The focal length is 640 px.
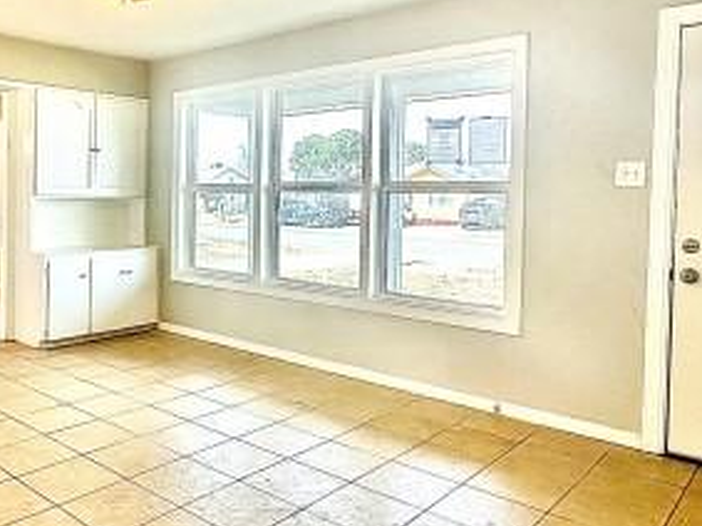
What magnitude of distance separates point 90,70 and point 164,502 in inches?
156

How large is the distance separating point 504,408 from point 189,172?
3.20 meters

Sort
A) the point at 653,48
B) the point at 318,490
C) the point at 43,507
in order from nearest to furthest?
the point at 43,507
the point at 318,490
the point at 653,48

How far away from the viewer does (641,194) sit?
3.66m

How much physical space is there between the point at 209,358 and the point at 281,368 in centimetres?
59

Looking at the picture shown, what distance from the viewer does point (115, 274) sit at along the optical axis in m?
5.25

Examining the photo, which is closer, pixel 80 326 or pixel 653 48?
pixel 653 48

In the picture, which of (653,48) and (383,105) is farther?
(383,105)

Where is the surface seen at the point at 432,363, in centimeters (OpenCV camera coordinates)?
(45, 61, 432)

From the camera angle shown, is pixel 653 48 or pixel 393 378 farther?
pixel 393 378

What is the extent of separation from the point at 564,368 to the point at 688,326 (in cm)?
63

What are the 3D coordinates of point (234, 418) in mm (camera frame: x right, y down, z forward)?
(-703, 880, 3696)

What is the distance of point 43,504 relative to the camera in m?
2.49

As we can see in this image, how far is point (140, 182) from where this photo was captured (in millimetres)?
5664

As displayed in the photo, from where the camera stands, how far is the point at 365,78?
14.7 feet

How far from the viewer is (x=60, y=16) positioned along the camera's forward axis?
4.04 meters

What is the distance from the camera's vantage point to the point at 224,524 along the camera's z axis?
2.54 metres

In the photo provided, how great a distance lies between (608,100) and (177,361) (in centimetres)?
329

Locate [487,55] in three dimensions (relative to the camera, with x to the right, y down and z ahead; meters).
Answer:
(0.77, -1.26, 4.01)

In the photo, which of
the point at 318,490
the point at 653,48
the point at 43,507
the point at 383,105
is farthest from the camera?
the point at 383,105

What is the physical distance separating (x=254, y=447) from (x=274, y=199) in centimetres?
230

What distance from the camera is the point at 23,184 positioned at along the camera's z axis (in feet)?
15.8
